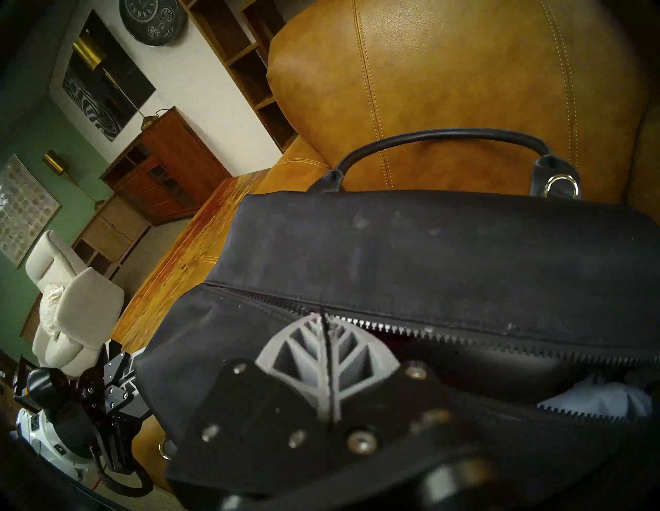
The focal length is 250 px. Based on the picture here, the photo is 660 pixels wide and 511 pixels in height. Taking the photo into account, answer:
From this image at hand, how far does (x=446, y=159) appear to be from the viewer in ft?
1.233

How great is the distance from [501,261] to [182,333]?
181mm

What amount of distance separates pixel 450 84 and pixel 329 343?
0.396 metres

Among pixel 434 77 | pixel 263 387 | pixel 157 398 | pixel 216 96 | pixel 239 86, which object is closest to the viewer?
pixel 263 387

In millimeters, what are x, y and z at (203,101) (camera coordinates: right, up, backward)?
(-990, 1197, -1857)

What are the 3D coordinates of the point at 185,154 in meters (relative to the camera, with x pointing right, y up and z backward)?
(-1.267, 0.863, -2.133)

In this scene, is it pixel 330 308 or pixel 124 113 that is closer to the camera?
pixel 330 308

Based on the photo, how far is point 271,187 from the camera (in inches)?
21.18

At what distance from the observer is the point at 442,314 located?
0.342 ft

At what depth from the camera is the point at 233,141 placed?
2.127 m

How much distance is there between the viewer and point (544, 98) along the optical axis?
0.871 feet

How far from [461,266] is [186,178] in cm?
255.2

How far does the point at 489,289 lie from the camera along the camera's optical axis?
10.1 cm

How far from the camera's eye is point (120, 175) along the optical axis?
263.8 centimetres

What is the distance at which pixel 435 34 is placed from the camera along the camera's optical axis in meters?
0.303

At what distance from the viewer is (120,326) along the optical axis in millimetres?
922

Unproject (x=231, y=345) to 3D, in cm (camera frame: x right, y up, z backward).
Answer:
(-5.2, -5.3, -13.3)

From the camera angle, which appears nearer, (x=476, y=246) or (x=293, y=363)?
(x=293, y=363)

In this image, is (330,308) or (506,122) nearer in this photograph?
(330,308)

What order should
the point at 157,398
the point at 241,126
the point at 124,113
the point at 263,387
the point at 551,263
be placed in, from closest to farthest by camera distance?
the point at 263,387 < the point at 551,263 < the point at 157,398 < the point at 241,126 < the point at 124,113

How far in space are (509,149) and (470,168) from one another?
0.061 m

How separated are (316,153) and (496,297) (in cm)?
54.9
